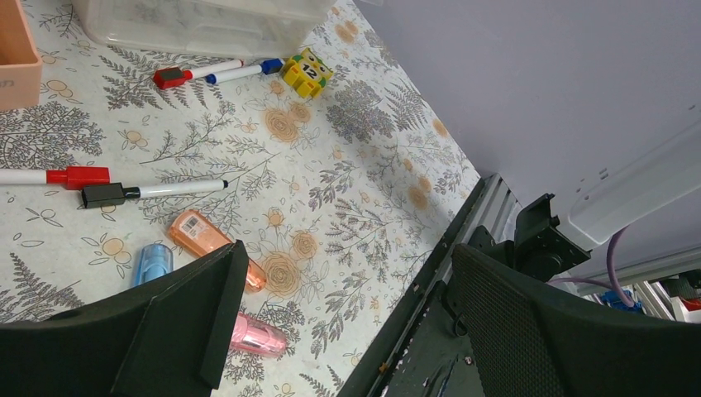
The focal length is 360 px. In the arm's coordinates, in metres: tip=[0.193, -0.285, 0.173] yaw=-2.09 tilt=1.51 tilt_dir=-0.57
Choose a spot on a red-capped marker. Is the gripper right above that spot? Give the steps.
Red-capped marker: at (78, 177)
Spot straight below the gripper: (206, 333)
Error right in the image ≈ -0.111 m
Error up in the image ≈ 0.078 m
Image right, in the arm's axes = (cos(yaw), sin(yaw)) = (cos(-2.09), sin(-2.09)) = (-0.496, -0.868)
Image up, in the arm's axes = (-sin(yaw), cos(yaw)) = (0.868, -0.496)
Move = error right · image right + error up · image up = -0.111 · (-0.496, -0.868) + 0.078 · (0.868, -0.496) = (0.123, 0.058) m
Goal = tip + move = (0.193, -0.285) + (0.123, 0.058) = (0.316, -0.227) m
Distance to move = √(0.123² + 0.058²) = 0.136 m
Lined up (within 0.02 m)? 0.136 ≥ 0.02, so no
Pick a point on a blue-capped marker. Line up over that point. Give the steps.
Blue-capped marker: at (271, 65)
Spot straight below the gripper: (206, 333)
Error right in the image ≈ -0.003 m
Error up in the image ≈ 0.300 m
Image right, in the arm's axes = (cos(yaw), sin(yaw)) = (cos(-2.09), sin(-2.09)) = (-0.496, -0.868)
Image up, in the arm's axes = (-sin(yaw), cos(yaw)) = (0.868, -0.496)
Move = error right · image right + error up · image up = -0.003 · (-0.496, -0.868) + 0.300 · (0.868, -0.496) = (0.262, -0.146) m
Goal = tip + move = (0.193, -0.285) + (0.262, -0.146) = (0.455, -0.431) m
Distance to move = √(0.262² + (-0.146)²) = 0.300 m
Lined up to begin with (within 0.02 m)? 0.300 ≥ 0.02, so no
